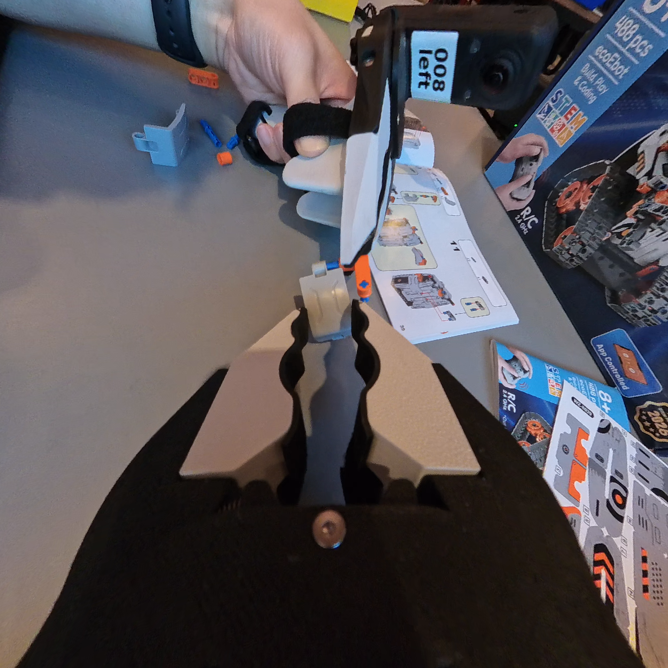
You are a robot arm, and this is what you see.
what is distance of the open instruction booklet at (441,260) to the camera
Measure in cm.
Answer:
About 23.8cm.
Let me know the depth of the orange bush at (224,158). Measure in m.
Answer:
About 0.203m.
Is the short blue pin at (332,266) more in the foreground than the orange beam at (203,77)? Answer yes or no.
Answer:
Yes.
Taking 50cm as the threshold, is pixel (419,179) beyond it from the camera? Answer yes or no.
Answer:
No.
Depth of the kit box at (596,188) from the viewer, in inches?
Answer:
About 9.2in.
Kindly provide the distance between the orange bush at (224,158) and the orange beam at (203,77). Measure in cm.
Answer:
About 9.6cm.
